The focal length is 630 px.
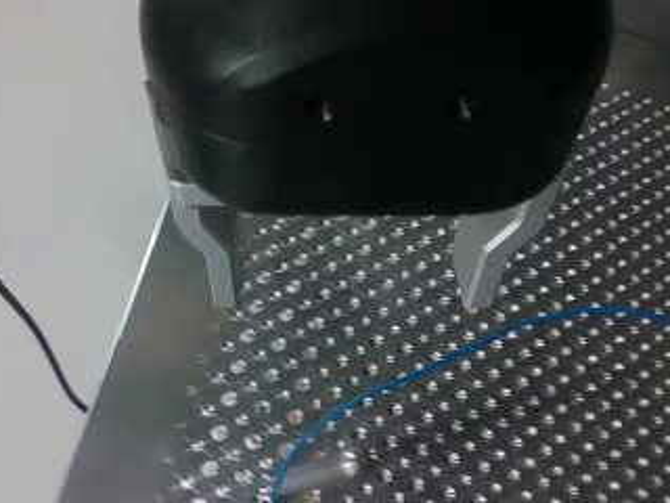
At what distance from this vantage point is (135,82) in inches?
17.10

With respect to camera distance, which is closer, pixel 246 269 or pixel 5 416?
pixel 5 416

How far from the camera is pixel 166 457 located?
0.347 m

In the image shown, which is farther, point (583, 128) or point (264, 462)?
point (583, 128)

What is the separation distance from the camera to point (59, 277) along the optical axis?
14.54 inches

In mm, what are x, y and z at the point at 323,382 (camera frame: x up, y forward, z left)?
(-80, 386, 7)

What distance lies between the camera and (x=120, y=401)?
1.152 feet

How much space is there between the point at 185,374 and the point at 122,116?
7.05 inches

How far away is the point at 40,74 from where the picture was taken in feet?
1.377

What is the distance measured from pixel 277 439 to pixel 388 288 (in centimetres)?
12.3

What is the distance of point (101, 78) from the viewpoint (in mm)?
428

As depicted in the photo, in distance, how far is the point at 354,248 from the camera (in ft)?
1.398

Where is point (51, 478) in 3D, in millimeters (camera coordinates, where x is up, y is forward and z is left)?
(-121, 329, 151)

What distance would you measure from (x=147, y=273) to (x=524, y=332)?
0.823 ft

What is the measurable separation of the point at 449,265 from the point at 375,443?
132 millimetres

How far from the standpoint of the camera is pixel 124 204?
0.397m

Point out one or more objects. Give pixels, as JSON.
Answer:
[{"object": "cable", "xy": [438, 363]}]

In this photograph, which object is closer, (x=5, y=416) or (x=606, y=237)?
(x=5, y=416)
